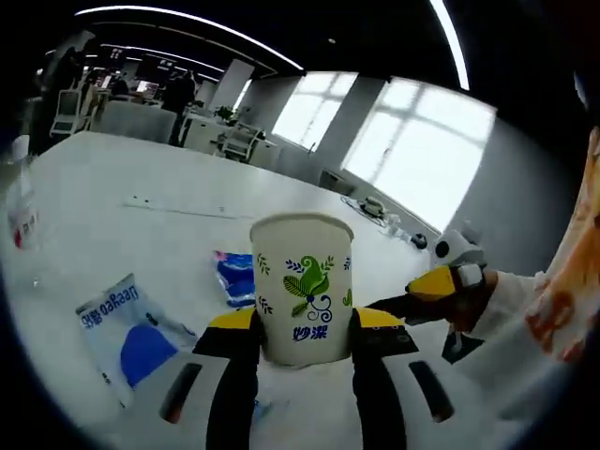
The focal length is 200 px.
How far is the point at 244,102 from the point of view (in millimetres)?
5195

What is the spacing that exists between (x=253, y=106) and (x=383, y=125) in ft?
13.303

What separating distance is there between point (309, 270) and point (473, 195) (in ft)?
7.676

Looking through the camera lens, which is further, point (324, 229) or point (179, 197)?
point (179, 197)

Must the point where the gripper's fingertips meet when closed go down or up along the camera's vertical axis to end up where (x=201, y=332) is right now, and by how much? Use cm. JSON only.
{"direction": "down", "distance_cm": 7.9}

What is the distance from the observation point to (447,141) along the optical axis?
1.764 m

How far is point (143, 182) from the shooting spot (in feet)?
1.234

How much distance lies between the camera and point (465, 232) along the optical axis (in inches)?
8.03

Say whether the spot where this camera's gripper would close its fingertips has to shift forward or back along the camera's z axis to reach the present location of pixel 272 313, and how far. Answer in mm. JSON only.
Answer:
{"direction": "back", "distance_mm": 32}

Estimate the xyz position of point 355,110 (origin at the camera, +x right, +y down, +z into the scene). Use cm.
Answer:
(78.9, -178.9, 269.7)

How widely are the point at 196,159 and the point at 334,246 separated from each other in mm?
822

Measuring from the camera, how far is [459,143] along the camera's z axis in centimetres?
165.1

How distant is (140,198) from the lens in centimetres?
32.1

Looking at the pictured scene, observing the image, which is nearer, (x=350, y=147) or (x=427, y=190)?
(x=427, y=190)

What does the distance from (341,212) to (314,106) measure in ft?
10.572

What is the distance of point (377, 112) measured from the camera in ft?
8.130

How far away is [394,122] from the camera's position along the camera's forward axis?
228.8 centimetres

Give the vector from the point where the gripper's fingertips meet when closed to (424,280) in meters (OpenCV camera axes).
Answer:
(0.100, -0.003, 0.014)

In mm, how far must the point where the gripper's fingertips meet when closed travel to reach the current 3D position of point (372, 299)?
378

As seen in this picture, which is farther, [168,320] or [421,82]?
[421,82]

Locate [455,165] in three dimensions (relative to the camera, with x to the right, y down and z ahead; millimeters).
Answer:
(1708, -664, 1722)

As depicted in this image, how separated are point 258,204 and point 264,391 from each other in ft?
1.726

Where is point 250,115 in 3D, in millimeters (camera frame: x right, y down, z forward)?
(-1545, -3027, 4839)

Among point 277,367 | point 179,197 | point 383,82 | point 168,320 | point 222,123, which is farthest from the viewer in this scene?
point 222,123

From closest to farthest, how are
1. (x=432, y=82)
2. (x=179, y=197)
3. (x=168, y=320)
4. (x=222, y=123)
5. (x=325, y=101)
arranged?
(x=168, y=320), (x=179, y=197), (x=432, y=82), (x=222, y=123), (x=325, y=101)

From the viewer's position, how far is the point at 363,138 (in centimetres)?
265.0

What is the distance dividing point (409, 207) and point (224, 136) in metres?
2.920
